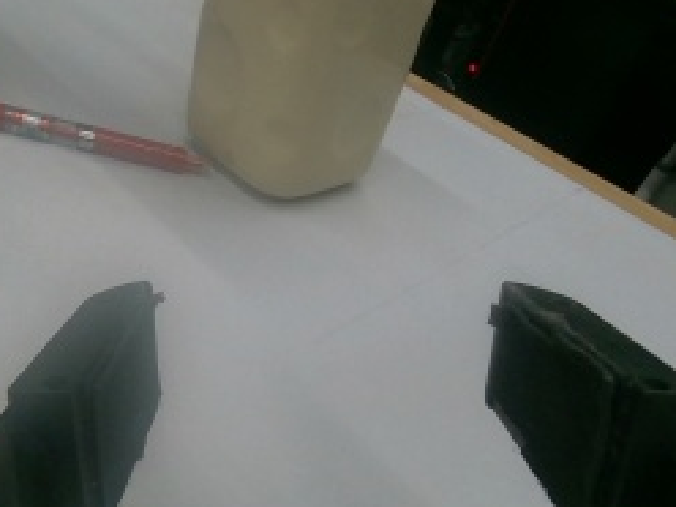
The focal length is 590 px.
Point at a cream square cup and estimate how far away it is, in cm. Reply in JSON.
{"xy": [301, 74], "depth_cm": 23.8}
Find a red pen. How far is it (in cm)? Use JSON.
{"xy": [39, 126], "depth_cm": 27.1}
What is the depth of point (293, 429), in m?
0.19
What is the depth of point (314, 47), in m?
0.23
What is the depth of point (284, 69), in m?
0.24
